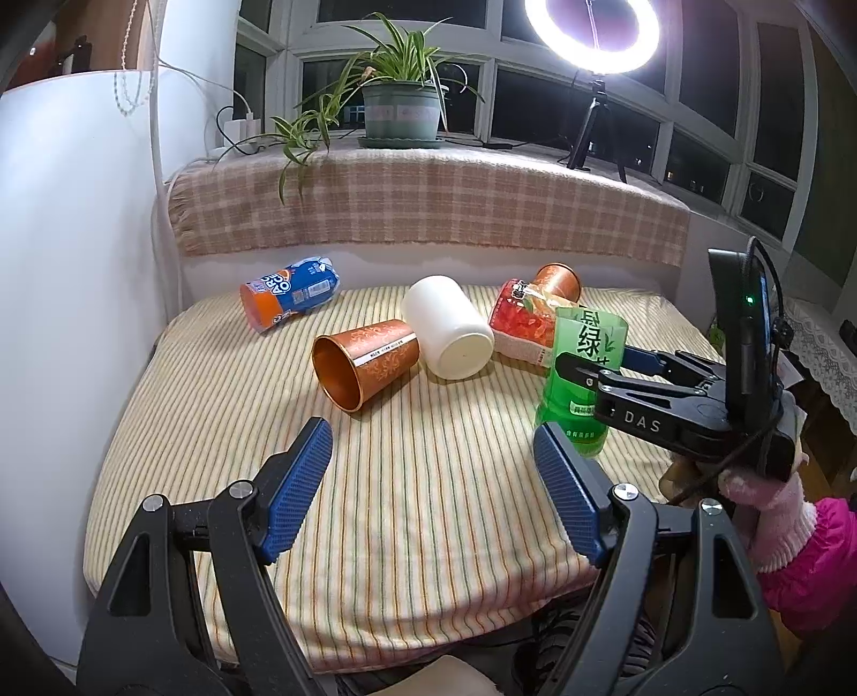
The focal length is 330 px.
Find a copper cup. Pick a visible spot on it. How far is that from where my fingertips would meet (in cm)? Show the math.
Where the fingertips would meet: pixel (429, 425), depth ≈ 13.1 cm
Copper cup: pixel (365, 364), depth ≈ 26.3 cm
Ahead = object depth - fingertip depth = 26.3 - 13.1 = 13.2 cm
Right of the fingertips ≈ -5.2 cm
Down from the fingertips ≈ -1.5 cm
Straight-line distance = sqrt(ahead^2 + right^2 + down^2) = sqrt(13.2^2 + (-5.2)^2 + (-1.5)^2) = 14.3 cm
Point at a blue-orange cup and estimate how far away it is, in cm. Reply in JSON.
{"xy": [290, 294], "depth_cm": 36.7}
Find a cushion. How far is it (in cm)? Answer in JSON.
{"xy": [429, 509], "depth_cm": 22.0}
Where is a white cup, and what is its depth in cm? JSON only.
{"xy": [448, 326], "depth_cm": 29.7}
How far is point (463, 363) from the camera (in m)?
0.316
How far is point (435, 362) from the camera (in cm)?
30.5
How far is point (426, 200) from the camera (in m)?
0.431
